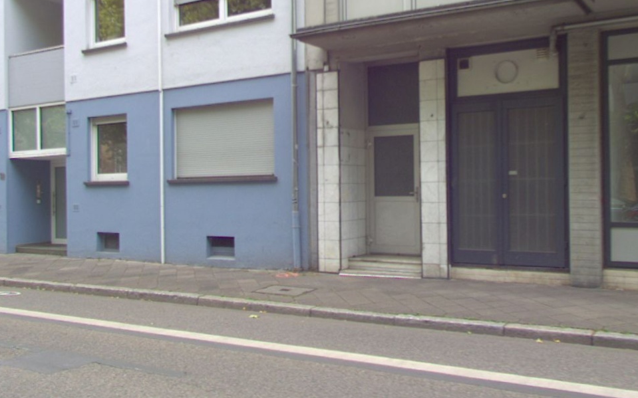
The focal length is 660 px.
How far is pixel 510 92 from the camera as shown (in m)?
9.43

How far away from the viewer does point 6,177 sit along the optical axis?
15.8m

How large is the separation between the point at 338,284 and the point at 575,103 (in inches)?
167

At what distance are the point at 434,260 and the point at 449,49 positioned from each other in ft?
10.1

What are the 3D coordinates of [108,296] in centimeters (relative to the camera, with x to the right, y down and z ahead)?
(-328, 147, 1041)

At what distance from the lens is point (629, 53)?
8594mm

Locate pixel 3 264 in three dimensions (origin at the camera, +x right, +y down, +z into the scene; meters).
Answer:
(-6.83, 1.36, 14.51)

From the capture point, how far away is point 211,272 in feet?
39.2

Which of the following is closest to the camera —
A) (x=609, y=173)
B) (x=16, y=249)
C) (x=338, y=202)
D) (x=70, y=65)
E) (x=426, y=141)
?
(x=609, y=173)

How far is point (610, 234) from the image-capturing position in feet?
28.7

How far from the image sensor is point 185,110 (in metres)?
12.8

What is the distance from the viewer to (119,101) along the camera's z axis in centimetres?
1362

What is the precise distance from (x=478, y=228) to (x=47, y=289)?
7.10m

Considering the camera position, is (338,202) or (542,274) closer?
(542,274)

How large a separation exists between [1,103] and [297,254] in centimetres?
906

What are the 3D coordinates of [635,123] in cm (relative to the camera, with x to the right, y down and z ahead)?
(543, -125, 1128)

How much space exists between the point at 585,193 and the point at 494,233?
1389 millimetres

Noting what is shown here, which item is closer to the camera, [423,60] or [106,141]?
[423,60]

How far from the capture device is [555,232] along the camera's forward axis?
913 centimetres

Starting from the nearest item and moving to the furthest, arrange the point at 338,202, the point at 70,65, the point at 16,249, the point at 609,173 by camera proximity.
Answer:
the point at 609,173 → the point at 338,202 → the point at 70,65 → the point at 16,249

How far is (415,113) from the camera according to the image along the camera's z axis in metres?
11.1

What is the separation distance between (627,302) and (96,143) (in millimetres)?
10840

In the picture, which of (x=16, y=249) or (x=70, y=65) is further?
(x=16, y=249)
